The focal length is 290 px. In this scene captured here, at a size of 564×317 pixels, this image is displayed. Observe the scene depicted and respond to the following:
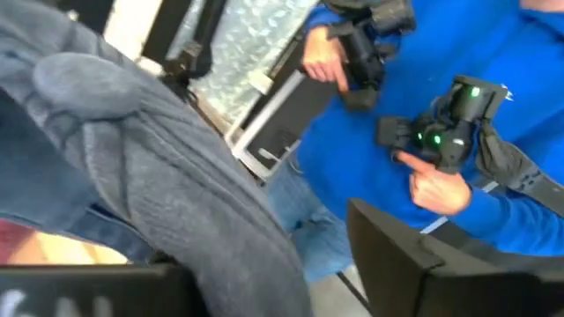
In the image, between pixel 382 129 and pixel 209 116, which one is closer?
pixel 382 129

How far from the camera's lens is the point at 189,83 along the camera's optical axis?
0.729 m

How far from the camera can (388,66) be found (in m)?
0.656

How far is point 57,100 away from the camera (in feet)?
0.269

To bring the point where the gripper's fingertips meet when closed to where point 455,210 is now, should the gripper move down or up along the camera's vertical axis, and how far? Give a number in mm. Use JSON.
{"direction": "down", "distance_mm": 76}

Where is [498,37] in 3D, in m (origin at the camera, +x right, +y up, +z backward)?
(0.440, 0.254, -0.579)

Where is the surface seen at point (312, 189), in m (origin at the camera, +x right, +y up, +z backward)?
(0.082, -0.082, -0.823)

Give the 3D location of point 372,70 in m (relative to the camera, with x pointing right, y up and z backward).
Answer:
(0.183, 0.187, -0.590)

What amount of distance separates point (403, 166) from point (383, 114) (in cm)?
13.2

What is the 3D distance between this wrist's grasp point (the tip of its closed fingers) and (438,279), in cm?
5.7

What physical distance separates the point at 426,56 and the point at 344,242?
53.0 cm

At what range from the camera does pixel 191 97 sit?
77.0 centimetres

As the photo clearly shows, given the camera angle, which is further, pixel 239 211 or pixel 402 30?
pixel 402 30

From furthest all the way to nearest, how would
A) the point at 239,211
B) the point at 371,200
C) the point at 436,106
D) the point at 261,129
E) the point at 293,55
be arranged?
the point at 293,55 → the point at 261,129 → the point at 371,200 → the point at 436,106 → the point at 239,211

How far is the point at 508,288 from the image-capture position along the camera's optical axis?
41mm

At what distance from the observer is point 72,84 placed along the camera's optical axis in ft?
0.271

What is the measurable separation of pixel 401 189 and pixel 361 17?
40.0cm

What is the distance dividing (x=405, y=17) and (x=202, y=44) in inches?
17.45

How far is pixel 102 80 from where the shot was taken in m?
0.086

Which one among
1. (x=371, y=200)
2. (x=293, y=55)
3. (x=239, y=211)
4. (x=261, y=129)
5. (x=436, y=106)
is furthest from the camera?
(x=293, y=55)

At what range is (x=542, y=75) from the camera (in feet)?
1.802

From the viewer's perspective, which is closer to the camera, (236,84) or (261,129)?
(261,129)

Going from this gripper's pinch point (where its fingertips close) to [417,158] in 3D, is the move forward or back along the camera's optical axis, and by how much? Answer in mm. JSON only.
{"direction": "forward", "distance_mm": 459}

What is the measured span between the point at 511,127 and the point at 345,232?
465mm

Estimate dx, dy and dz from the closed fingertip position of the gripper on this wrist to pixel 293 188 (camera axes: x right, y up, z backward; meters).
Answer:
(0.020, -0.065, -0.752)

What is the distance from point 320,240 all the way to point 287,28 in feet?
5.955

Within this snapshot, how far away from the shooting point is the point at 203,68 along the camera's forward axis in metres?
0.716
